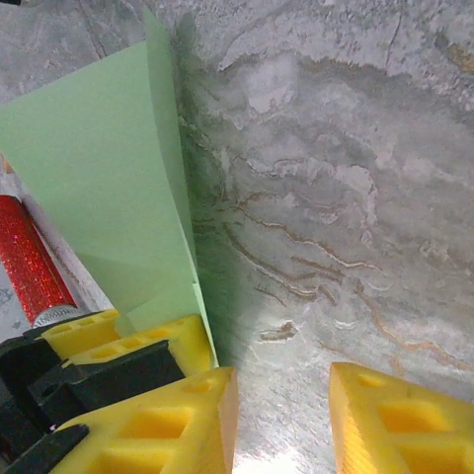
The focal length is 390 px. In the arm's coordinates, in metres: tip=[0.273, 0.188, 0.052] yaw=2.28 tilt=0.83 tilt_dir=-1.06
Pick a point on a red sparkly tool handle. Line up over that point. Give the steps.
Red sparkly tool handle: pixel (22, 257)
Going straight down, the gripper lands at: (374, 326)
Error right in the picture ≈ -0.369 m
Error up in the picture ≈ -0.059 m (as if seen from straight overhead; perspective puts the point's pixel above the landing spot)
Picture right, in the arm's axes = (cos(yaw), sin(yaw)) = (cos(2.28), sin(2.28)) = (-0.651, 0.759)
Picture up, in the arm's axes = (-sin(yaw), cos(yaw)) = (-0.759, -0.651)
Move = error right × picture right + error up × picture up = -0.369 × (-0.651, 0.759) + (-0.059) × (-0.759, -0.651) = (0.285, -0.242) m
New position = tip + move = (0.273, 0.188) + (0.285, -0.242) = (0.558, -0.054) m
Length of the move = √(0.285² + (-0.242)²) = 0.374 m
Lined up to begin with (within 0.02 m)? 0.374 ≥ 0.02, so no
